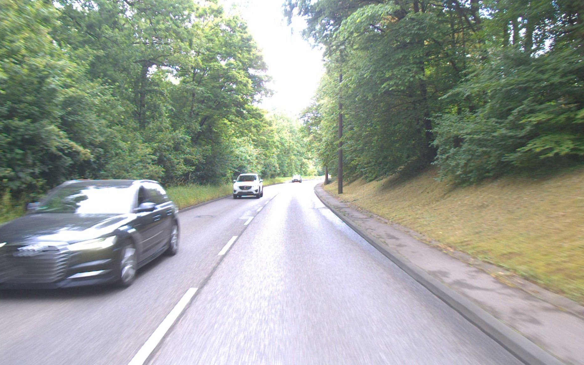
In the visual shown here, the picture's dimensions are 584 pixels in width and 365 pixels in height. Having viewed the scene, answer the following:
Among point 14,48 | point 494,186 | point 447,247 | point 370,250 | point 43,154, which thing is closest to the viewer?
point 447,247

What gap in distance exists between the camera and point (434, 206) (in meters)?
15.9

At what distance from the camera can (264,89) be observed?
4023 cm

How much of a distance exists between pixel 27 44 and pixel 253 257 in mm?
7777

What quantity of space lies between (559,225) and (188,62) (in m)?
20.7

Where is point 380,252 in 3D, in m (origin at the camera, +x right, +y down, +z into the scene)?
(1.81, 1.37, 10.48)

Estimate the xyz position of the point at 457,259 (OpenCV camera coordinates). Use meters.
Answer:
(2.81, 1.26, 8.65)

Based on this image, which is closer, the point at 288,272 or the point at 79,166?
the point at 288,272

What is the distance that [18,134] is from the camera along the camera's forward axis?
11.8m

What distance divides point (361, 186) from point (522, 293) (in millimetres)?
28944

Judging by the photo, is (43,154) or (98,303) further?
(43,154)

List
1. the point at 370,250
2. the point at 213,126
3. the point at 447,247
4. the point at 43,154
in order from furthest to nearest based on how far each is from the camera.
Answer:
the point at 213,126, the point at 43,154, the point at 370,250, the point at 447,247

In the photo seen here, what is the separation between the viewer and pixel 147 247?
7979mm

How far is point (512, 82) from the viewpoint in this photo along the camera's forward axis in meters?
13.1

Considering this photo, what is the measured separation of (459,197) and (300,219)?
566 cm

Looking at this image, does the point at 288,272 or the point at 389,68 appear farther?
the point at 389,68

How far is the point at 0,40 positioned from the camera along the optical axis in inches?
429

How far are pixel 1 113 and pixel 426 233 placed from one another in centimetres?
995

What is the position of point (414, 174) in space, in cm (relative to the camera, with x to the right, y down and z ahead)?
(641, -42, 2656)

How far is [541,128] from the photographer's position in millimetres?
12833

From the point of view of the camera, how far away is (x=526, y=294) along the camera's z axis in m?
6.18

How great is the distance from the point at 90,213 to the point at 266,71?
3293 centimetres

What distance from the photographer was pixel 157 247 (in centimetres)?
852
